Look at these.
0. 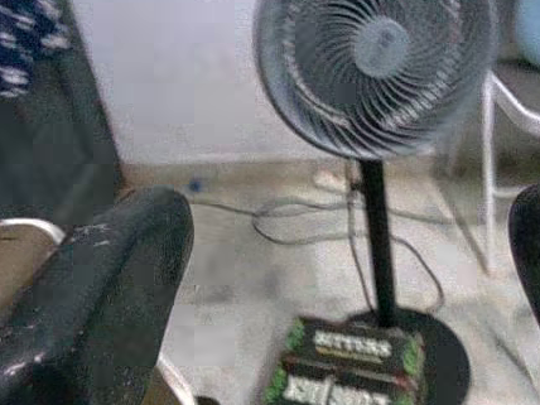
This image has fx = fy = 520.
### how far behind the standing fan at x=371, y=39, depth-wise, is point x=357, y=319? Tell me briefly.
Just about 51.5 centimetres.

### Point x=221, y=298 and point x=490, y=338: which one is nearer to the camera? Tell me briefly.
Point x=490, y=338 is nearer.

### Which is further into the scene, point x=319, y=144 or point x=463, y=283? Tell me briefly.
Point x=463, y=283 is farther.

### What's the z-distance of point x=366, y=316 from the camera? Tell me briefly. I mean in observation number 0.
Depth: 104.0 centimetres.

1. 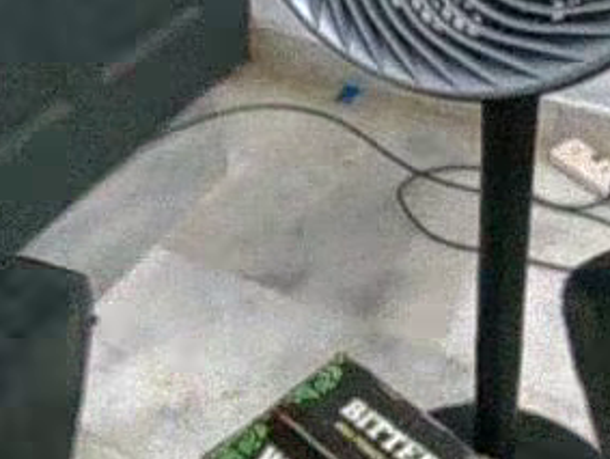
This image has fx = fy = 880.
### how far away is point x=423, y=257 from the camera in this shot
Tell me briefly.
It's roughly 112.8 centimetres from the lens.

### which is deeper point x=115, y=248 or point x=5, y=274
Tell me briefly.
Point x=115, y=248, by depth.

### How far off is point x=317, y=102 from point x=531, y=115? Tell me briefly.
It comes to 82.6 centimetres.

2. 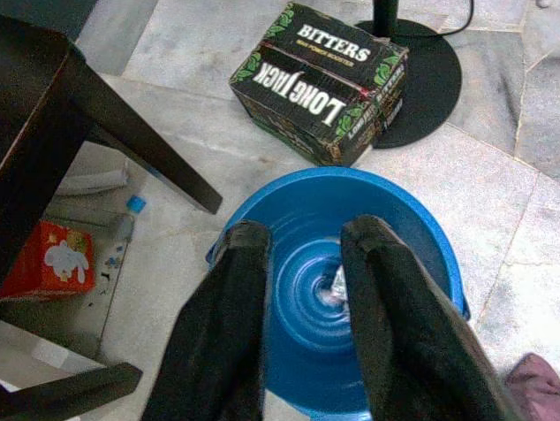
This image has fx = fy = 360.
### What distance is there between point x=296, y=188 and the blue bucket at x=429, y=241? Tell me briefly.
Best guess: 16.3 centimetres.

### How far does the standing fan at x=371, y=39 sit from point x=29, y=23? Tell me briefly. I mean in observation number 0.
Just about 73.0 centimetres.

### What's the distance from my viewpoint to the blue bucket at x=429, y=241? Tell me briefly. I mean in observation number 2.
I'd estimate 39.1 centimetres.

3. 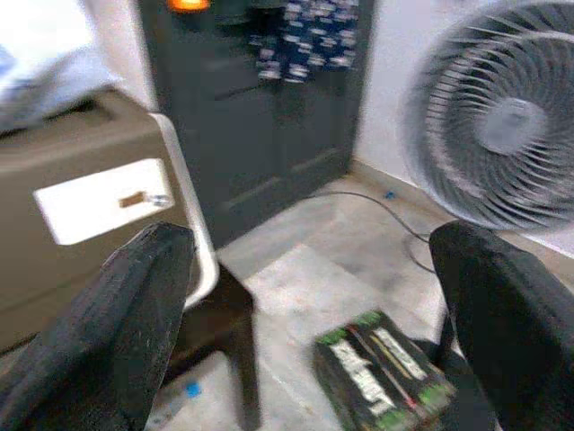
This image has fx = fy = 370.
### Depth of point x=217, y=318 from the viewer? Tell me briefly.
Its depth is about 49.3 centimetres.

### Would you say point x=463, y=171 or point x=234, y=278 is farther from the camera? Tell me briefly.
Point x=234, y=278, I'd say.

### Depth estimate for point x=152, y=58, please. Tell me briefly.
Somewhere near 76.8 centimetres.

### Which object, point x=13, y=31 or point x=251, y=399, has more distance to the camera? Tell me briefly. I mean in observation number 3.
That's point x=251, y=399.

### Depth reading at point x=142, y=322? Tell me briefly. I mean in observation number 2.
65.5 centimetres, roughly.

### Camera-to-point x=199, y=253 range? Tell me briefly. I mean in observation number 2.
Around 66.7 centimetres.

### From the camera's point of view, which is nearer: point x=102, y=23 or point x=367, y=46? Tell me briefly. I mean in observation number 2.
It's point x=367, y=46.

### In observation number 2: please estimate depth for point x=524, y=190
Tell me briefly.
Roughly 60.8 centimetres from the viewpoint.

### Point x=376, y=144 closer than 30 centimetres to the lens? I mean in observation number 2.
No

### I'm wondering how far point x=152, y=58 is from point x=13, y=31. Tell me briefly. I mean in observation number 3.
My estimate is 48.7 centimetres.

